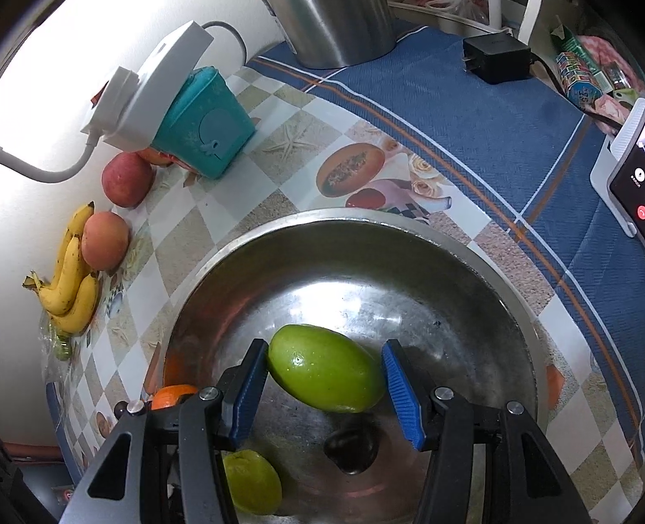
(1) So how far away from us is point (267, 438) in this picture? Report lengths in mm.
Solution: 137mm
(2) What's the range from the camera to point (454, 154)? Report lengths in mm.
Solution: 151mm
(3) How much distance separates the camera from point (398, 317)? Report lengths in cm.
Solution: 13.5cm
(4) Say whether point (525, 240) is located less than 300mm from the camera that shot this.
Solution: yes
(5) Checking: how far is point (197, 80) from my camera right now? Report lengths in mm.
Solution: 144mm
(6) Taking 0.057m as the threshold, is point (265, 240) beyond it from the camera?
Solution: yes
